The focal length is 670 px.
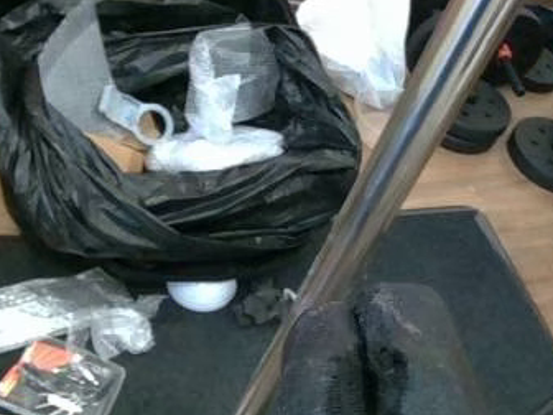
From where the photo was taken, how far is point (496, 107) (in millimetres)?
1324

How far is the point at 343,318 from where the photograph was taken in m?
0.09

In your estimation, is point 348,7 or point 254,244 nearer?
point 254,244

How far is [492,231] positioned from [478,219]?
0.03 m

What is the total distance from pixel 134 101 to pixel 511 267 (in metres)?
0.68

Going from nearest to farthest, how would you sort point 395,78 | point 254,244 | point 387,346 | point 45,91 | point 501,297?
point 387,346 → point 45,91 → point 254,244 → point 501,297 → point 395,78

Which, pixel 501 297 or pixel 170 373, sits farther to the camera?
pixel 501 297

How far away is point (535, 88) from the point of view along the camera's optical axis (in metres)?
1.50

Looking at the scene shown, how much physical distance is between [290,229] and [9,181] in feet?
1.21

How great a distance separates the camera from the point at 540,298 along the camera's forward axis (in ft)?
3.63

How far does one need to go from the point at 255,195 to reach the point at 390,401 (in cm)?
81.4

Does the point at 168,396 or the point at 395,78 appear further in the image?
the point at 395,78

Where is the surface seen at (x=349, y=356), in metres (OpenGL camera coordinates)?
(0.009, -0.018, -0.079)

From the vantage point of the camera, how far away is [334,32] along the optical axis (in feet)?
4.26

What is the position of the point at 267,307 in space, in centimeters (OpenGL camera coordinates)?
(-1.2, -13.9, -93.8)

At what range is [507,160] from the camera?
133.7 centimetres

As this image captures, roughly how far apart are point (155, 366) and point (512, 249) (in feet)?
2.18

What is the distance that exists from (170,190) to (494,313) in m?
0.56

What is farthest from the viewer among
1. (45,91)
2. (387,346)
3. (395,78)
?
(395,78)

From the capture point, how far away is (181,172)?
877mm

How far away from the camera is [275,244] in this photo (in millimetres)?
927

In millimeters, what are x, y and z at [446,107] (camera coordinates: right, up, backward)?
(53, 31, -204)

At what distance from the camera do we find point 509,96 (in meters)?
1.47
